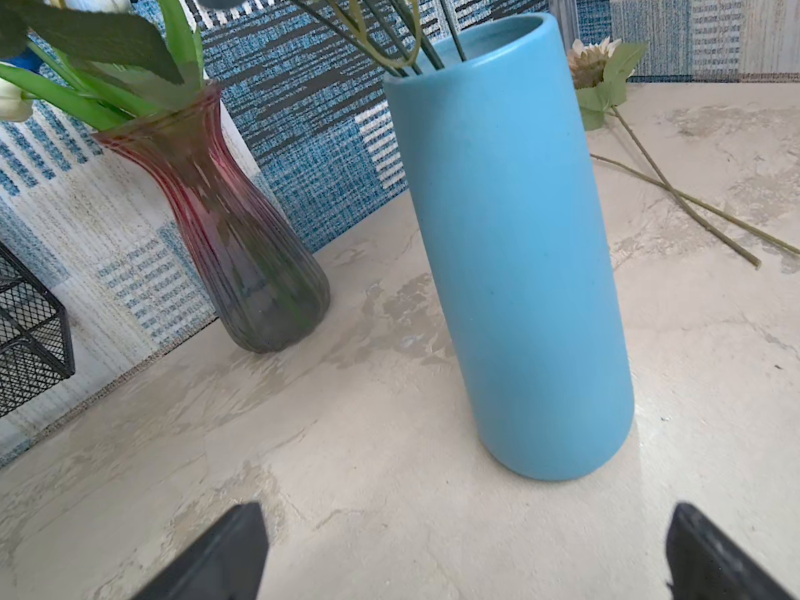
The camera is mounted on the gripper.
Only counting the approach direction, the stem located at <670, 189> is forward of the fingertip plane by fourteen inches.
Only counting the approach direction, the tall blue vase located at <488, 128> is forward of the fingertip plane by four inches.
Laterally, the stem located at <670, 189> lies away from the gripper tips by eight inches right.
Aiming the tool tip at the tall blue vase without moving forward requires zero inches right and two inches up.
